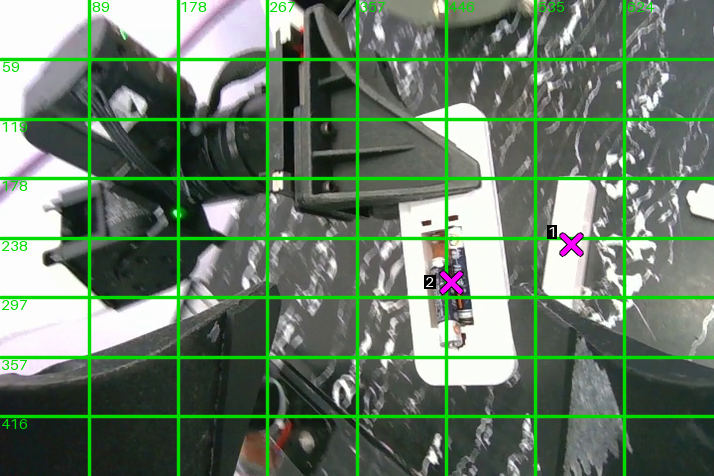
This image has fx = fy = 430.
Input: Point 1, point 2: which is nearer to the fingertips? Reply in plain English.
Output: Of point 1 and point 2, the one with less distance to the fingertips is point 2.
